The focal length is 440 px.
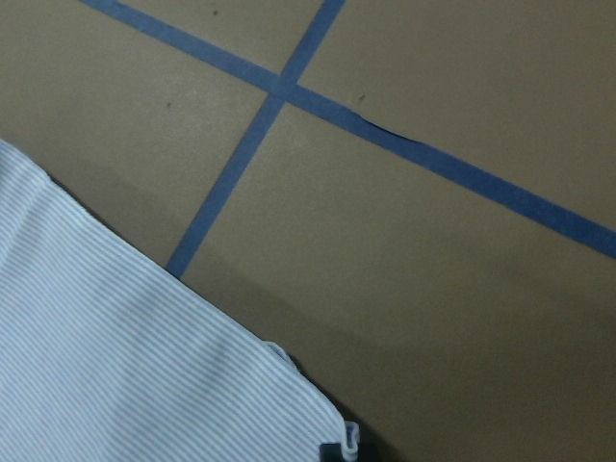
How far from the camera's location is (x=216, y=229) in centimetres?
20.9

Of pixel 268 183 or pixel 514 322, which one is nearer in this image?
pixel 514 322

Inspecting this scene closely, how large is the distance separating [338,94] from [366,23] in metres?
0.037

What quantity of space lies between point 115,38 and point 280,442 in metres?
0.226

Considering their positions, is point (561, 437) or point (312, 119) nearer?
point (561, 437)

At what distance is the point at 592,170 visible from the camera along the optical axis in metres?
0.174

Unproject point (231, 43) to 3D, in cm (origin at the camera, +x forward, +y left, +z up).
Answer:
(22.8, 4.0, 9.5)

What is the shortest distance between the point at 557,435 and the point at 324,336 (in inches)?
3.64

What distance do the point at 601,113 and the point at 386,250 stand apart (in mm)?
101

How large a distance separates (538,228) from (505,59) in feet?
0.246

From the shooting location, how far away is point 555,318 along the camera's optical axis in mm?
168

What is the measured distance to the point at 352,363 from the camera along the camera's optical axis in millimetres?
183

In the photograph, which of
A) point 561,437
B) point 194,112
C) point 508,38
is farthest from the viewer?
point 194,112

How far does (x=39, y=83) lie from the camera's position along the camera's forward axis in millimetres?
255

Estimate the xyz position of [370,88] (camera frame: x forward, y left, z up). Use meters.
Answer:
(0.204, -0.028, 0.065)

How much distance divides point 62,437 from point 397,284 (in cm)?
16.7

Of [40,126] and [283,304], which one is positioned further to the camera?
[40,126]

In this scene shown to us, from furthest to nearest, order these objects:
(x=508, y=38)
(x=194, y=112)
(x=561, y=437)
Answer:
(x=194, y=112) > (x=508, y=38) > (x=561, y=437)

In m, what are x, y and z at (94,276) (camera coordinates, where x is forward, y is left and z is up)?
(0.210, 0.101, -0.022)

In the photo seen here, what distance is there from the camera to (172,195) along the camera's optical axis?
218 millimetres

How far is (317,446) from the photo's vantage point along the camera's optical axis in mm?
174

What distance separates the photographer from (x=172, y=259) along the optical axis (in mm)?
212

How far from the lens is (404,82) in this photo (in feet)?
0.658
